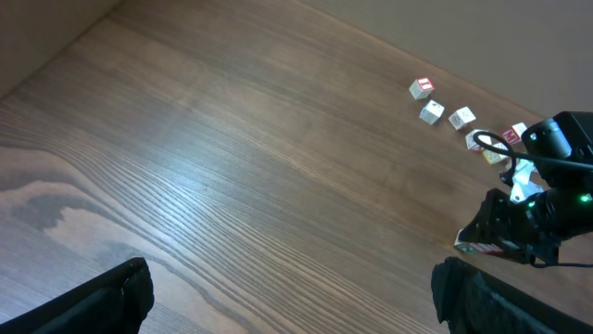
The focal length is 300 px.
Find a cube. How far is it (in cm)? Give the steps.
Pixel: (421, 88)
Endpoints: (413, 96), (429, 80)
Apparent size = √((429 − 413)² + (96 − 80)²) = 23 px
Real size ≈ 4.3 cm
Distance = focal length × real size ÷ apparent size = 300 × 4.3 ÷ 23 = 56.1 cm
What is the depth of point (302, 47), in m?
0.637
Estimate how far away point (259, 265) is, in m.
0.447
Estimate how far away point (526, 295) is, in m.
0.069
